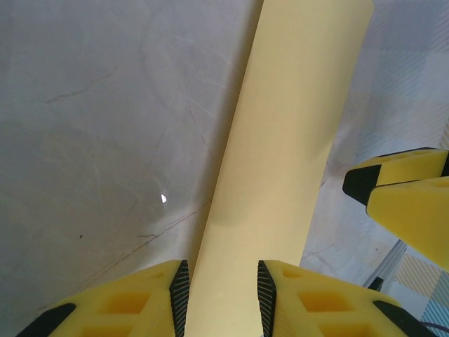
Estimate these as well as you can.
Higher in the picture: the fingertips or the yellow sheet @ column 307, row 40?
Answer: The yellow sheet @ column 307, row 40.
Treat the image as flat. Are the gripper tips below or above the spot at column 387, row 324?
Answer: Above.
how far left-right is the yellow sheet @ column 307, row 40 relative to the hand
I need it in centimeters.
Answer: Right by 3.8 centimeters.
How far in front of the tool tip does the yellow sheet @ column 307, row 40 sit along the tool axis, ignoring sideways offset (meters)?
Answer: About 0.067 meters.
